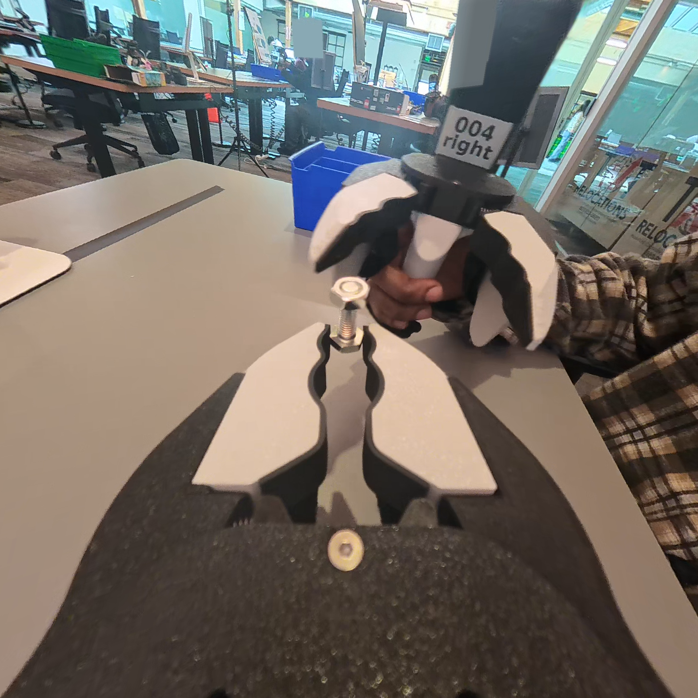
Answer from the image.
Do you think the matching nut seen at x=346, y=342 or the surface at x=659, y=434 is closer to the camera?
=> The matching nut seen at x=346, y=342 is in front.
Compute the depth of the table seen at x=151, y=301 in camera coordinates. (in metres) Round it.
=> 0.31 m.
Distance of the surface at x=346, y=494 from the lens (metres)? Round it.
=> It's roughly 0.20 m from the lens.
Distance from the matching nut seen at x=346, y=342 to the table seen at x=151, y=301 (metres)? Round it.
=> Around 0.28 m.
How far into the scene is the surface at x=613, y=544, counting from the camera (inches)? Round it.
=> About 8 in.
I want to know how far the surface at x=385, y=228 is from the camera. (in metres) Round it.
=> Maybe 0.16 m.
